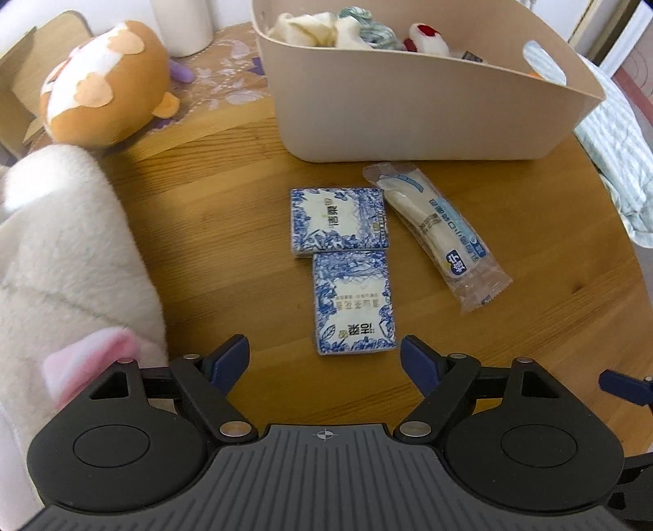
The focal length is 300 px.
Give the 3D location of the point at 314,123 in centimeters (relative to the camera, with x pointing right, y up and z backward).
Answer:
(-0.9, 9.2, -16.9)

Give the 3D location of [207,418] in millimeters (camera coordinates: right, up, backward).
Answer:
(-30, -35, -64)

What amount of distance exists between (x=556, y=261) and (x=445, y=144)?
13.1cm

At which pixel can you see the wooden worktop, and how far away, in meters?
(229,253), 0.190 meters

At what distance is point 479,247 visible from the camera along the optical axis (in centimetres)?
18.8

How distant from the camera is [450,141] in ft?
0.63

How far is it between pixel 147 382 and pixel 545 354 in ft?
0.78

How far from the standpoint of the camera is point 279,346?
17.4 centimetres

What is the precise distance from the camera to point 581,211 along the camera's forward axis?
0.21 meters

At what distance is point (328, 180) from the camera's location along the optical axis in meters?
0.21

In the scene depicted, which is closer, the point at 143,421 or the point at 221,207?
the point at 143,421

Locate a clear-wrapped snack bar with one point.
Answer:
(439, 235)

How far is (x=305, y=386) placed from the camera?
168 mm

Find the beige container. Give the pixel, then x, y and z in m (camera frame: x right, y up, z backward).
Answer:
(408,110), at (0.048, 0.099, -0.162)

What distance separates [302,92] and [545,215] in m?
0.22

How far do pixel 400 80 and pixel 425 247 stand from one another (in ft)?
0.35

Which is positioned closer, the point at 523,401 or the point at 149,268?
the point at 523,401

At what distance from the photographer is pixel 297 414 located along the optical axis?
16.3 cm

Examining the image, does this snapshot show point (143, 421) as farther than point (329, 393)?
No

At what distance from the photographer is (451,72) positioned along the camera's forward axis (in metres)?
0.13
